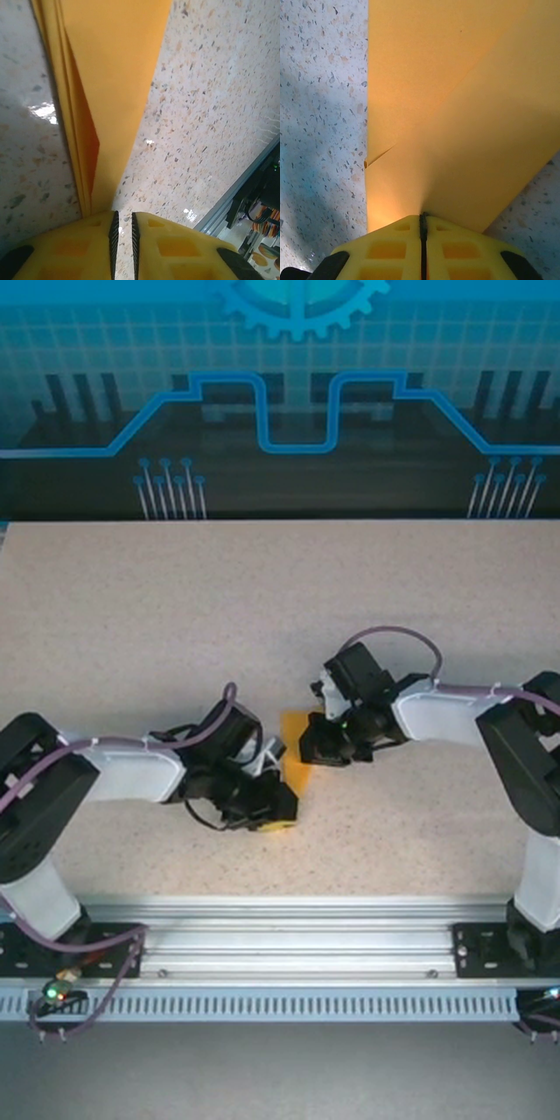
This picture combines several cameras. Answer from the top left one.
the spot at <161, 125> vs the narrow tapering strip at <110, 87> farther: the spot at <161, 125>
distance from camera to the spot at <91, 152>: 0.07 m
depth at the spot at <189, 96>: 0.10 m
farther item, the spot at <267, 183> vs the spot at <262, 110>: the spot at <267, 183>
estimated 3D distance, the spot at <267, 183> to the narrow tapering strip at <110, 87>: 0.36 m
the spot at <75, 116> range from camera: 0.06 m
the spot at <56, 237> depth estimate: 0.07 m
